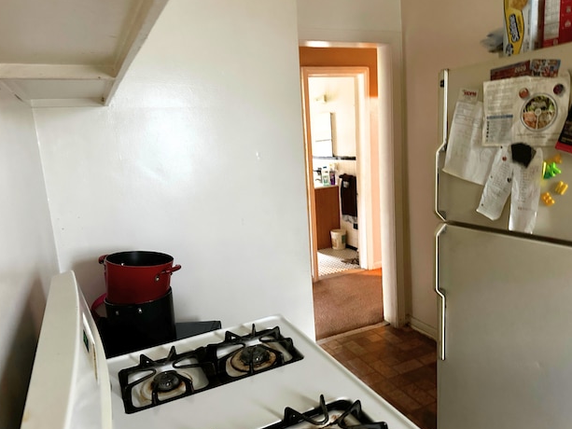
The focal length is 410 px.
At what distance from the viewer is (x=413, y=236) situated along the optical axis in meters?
2.87

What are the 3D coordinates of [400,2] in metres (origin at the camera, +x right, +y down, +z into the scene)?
(0.75, -1.38, 2.66)

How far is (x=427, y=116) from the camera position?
8.48ft

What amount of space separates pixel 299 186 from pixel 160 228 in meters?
0.66

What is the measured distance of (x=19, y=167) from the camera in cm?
103

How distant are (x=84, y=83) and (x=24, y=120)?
0.37 metres

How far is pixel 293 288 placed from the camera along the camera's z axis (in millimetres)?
1966

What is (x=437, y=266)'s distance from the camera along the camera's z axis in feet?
5.54

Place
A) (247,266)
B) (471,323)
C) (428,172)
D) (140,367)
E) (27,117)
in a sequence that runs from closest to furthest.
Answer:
(140,367) → (27,117) → (471,323) → (247,266) → (428,172)

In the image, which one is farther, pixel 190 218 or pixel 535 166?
pixel 190 218

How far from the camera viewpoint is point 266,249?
1.90m

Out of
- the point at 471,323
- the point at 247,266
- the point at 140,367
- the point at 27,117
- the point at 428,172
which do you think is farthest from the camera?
the point at 428,172

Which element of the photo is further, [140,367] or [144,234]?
[144,234]

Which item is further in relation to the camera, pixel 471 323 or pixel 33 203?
pixel 471 323

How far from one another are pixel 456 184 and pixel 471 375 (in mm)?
752

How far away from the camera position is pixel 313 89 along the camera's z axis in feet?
17.9

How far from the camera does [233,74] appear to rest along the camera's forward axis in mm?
1736

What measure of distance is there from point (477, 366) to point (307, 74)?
2979mm

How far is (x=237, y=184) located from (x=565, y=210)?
3.96ft

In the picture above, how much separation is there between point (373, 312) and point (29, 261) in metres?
2.79

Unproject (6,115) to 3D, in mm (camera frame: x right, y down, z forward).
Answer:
(-666, -236, 967)

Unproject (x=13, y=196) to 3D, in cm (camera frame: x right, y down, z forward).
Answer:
(-61, -4, 90)

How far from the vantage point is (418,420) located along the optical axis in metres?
2.01
